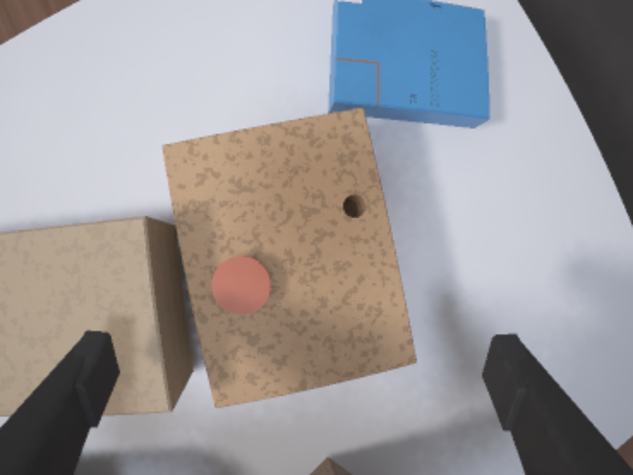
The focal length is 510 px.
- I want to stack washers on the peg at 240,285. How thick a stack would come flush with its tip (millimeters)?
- ~6 millimeters
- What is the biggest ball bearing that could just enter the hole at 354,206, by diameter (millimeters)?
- ~8 millimeters
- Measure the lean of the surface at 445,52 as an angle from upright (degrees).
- ~90 degrees
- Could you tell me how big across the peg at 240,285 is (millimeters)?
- ~18 millimeters
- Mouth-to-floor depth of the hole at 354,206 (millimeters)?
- ~14 millimeters
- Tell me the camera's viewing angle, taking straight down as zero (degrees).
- ~7 degrees
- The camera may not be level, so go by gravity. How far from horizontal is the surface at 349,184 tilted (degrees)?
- ~0 degrees
